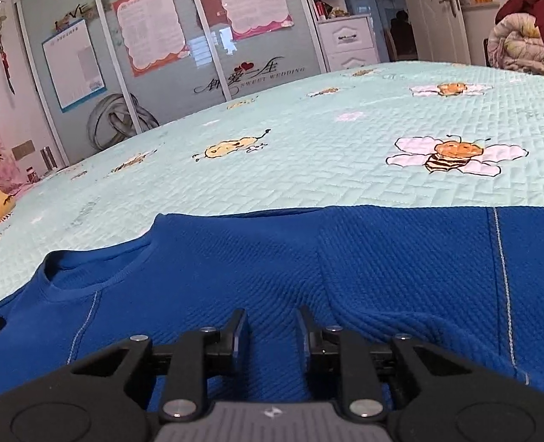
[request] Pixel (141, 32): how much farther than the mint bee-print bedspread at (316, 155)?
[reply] 141 cm
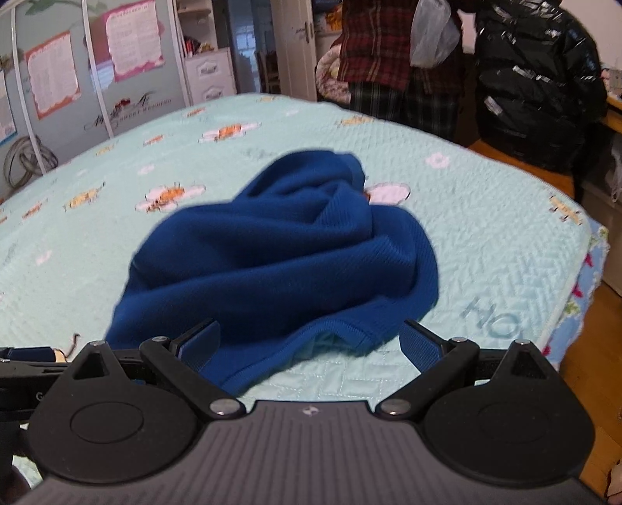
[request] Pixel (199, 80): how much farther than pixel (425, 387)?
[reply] 182 cm
